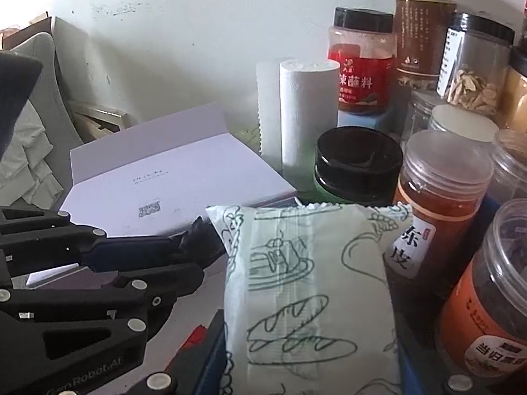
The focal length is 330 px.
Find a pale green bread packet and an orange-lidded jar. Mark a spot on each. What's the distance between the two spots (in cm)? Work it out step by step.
Pale green bread packet: pixel (310, 316), depth ≈ 9.3 cm
Orange-lidded jar: pixel (437, 208), depth ≈ 19.3 cm
Gap in the image plane ≈ 8.9 cm
Depth gap = 19.3 − 9.3 = 10.0 cm
Distance = √(gap in the image plane² + depth gap²) = √(8.9² + 10.0²) = 13.4 cm
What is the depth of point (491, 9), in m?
0.229
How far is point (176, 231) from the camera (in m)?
0.220
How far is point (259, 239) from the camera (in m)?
0.107
